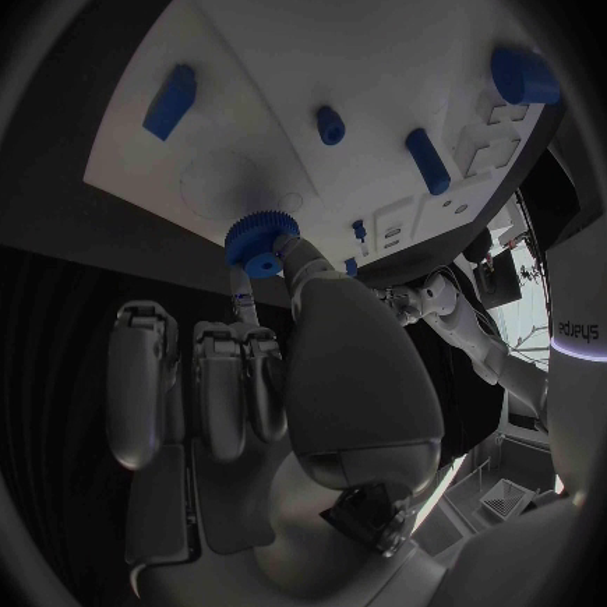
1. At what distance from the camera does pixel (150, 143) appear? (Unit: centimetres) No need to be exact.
Around 7 centimetres.
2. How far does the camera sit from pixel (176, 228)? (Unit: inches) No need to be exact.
It's 6 inches away.
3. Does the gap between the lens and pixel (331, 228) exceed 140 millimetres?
yes
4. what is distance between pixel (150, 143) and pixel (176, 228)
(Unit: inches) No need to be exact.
Somewhere around 3 inches.
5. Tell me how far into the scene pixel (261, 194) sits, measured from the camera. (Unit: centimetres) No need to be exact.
It's about 14 centimetres away.
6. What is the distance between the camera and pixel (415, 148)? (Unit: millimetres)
The camera is 97 millimetres from pixel (415, 148).
